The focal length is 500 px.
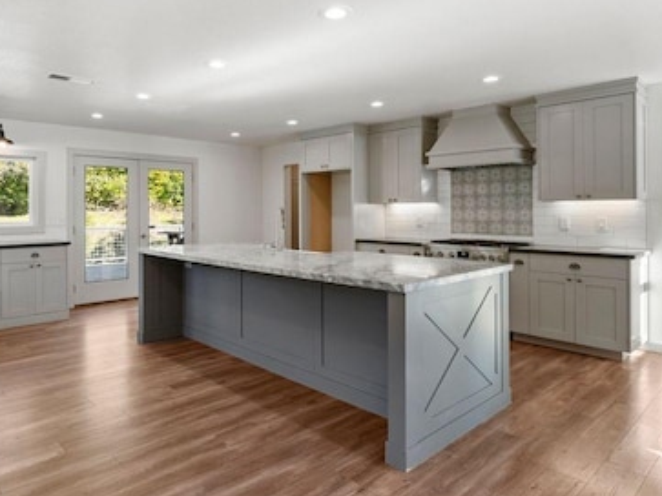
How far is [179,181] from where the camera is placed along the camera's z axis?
7353 mm

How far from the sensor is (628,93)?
178 inches

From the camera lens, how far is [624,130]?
457 cm

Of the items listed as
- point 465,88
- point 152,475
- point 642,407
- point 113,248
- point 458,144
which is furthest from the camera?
point 113,248

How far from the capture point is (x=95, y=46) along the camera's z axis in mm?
3104

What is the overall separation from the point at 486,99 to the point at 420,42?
2039 millimetres

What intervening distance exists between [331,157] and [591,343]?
362 cm

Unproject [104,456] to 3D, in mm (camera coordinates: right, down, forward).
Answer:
(-1192, 1081, 2574)

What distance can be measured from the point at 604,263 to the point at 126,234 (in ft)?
18.4

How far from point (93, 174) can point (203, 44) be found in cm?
400

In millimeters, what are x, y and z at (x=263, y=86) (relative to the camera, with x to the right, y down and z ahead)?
(-618, -1456, 4321)

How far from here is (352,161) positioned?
6469 mm

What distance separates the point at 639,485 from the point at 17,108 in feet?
19.4

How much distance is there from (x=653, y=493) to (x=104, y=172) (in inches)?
250

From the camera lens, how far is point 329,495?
2380 millimetres

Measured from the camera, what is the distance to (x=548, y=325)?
16.3ft

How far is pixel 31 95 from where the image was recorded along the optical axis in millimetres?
4360

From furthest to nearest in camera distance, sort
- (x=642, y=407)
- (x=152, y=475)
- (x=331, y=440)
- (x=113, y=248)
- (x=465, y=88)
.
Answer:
(x=113, y=248), (x=465, y=88), (x=642, y=407), (x=331, y=440), (x=152, y=475)

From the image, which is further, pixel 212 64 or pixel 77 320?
pixel 77 320

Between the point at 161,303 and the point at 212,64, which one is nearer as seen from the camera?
the point at 212,64

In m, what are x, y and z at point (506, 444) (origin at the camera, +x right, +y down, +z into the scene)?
(0.92, 1.05, 2.99)

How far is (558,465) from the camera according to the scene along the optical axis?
277 centimetres
